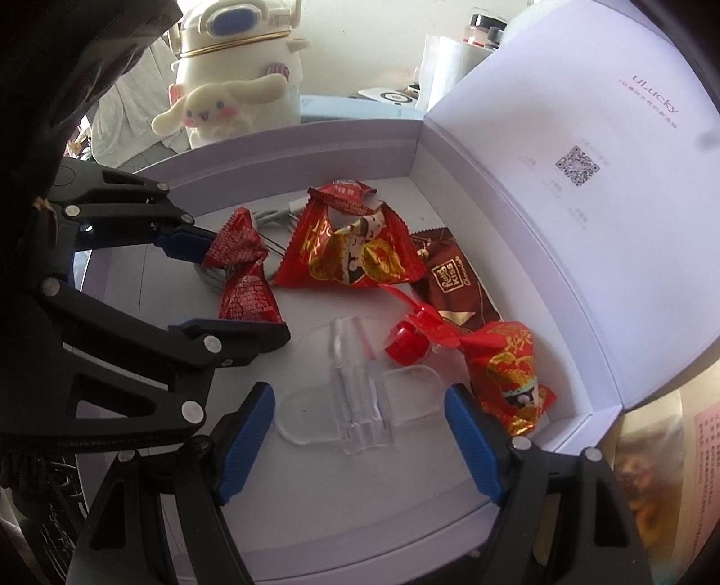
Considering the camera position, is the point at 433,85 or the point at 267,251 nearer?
the point at 267,251

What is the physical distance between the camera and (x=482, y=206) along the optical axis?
145 millimetres

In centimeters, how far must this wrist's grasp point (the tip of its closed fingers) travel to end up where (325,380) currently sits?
1.7

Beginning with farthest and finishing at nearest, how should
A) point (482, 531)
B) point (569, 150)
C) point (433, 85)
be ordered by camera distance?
point (433, 85)
point (569, 150)
point (482, 531)

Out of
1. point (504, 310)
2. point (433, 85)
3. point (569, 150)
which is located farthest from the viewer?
point (433, 85)

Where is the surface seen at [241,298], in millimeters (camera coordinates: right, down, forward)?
(-56, -6, 125)

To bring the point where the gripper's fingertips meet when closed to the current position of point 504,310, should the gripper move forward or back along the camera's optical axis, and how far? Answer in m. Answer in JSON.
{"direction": "forward", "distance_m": 0.021}

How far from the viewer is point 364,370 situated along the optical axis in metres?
0.13

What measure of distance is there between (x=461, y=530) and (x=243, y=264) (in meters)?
0.15

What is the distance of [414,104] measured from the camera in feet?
0.88

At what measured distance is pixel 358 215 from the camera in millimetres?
143

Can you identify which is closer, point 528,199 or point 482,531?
point 482,531

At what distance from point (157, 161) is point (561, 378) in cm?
92.2

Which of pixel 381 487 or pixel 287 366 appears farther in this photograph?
pixel 287 366

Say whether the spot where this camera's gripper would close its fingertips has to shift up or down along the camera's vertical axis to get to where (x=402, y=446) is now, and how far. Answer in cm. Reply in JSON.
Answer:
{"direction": "down", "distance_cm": 2.7}

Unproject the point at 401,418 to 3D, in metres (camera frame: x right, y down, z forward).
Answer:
(0.020, 0.051, 0.124)

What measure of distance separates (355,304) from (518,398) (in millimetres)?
95

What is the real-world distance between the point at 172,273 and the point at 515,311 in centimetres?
21.3

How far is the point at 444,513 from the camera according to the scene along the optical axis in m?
0.09

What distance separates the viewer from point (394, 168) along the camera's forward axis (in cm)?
19.7

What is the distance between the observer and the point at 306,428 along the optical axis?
0.388ft

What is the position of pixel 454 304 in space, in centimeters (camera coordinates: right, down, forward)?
(5.2, -0.4, 14.6)

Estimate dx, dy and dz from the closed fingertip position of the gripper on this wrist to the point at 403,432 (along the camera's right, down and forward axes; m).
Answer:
(0.020, 0.021, -0.009)

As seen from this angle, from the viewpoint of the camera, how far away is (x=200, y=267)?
14.6 centimetres

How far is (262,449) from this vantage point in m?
0.11

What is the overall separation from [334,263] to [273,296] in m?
0.04

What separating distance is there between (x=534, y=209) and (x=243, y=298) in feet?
0.50
